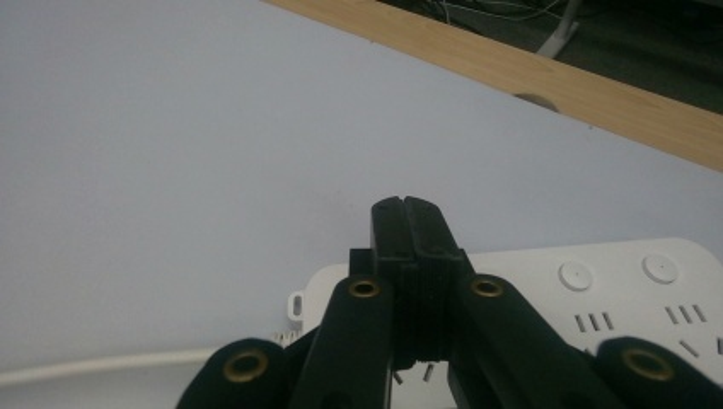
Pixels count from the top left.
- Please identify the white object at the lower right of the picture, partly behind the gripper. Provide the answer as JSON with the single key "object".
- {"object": "power strip"}
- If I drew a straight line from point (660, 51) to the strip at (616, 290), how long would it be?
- 69.3 inches
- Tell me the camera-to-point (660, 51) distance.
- 56.5 inches
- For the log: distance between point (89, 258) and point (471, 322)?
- 9.5 inches
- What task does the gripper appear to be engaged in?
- The gripper appears to be positioned over a power strip, possibly to interact with it, although the exact task is not clear.
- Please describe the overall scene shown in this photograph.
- A black gripper with closed jaws extends from the bottom of the view over a pale surface, where a white power strip with a white cable lies. A light wooden border runs diagonally across the upper right. Beyond it, a dark floor area with some cables and part of a furniture leg is visible.
